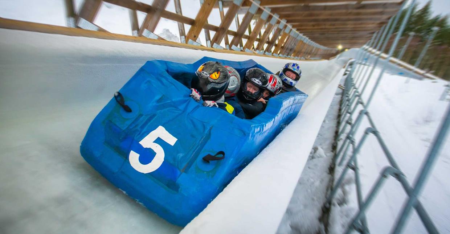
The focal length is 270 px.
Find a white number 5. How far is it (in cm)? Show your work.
Position in the image: (155, 148)
Edges: (136, 170), (166, 130)
Size in the image = √((166 − 136)² + (170 − 130)²) = 50 px
Real size ≈ 26.6 cm
Depth = focal length × real size / size in the image = 270 × 26.6 / 50 = 143.6 cm
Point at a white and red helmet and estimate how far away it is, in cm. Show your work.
Position in the image: (232, 82)
Edges: (232, 96), (233, 68)
Size in the image = √((233 − 232)² + (96 − 68)²) = 28 px
Real size ≈ 24.5 cm
Depth = focal length × real size / size in the image = 270 × 24.5 / 28 = 236.2 cm
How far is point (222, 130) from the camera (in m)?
1.509
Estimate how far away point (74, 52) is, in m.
1.916
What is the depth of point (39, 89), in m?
1.826
